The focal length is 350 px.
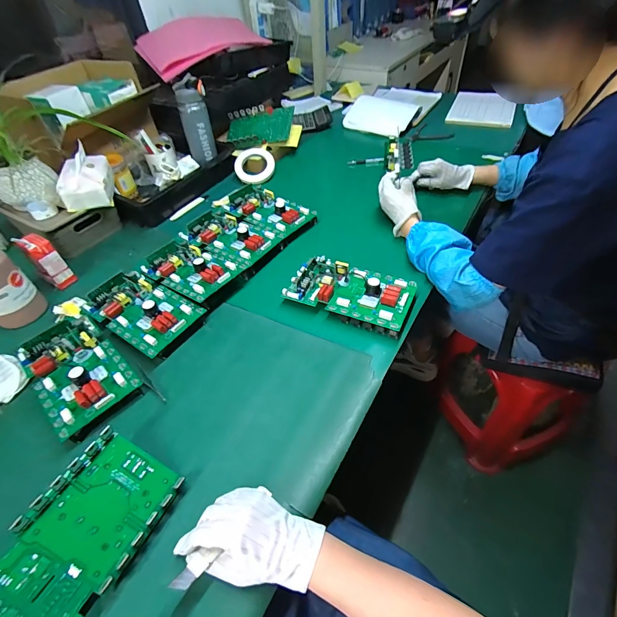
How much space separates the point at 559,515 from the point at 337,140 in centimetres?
129.0

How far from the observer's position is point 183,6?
1287 mm

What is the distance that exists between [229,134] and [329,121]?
35.9cm

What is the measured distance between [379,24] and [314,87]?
0.743m

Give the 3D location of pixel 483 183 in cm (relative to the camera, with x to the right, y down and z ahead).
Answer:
(43.8, -31.3, 87.7)

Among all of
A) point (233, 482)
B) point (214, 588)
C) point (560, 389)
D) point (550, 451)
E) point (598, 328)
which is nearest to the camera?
point (214, 588)

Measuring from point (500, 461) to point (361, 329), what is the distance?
0.733 meters

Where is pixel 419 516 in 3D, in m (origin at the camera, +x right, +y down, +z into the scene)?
(0.321, 0.602, 1.012)

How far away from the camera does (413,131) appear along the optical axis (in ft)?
3.715

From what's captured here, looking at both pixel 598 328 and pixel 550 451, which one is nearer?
pixel 598 328

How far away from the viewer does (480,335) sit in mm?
820

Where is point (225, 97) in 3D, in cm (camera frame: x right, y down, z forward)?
(-27.9, -71.3, 118.1)

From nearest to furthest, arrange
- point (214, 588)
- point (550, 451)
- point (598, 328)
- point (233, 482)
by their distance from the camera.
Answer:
point (214, 588), point (233, 482), point (598, 328), point (550, 451)

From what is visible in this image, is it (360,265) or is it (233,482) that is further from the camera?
(360,265)

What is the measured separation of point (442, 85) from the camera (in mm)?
2079

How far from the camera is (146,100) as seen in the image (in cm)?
100.5

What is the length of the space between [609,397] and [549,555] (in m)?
0.572

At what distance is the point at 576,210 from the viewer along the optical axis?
0.488m

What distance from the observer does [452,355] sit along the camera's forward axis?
41.23 inches

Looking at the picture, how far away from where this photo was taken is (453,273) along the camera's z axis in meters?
0.618

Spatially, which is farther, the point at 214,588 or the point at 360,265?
the point at 360,265

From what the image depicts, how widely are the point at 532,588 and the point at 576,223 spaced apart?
0.926m

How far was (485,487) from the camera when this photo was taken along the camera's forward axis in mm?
1030
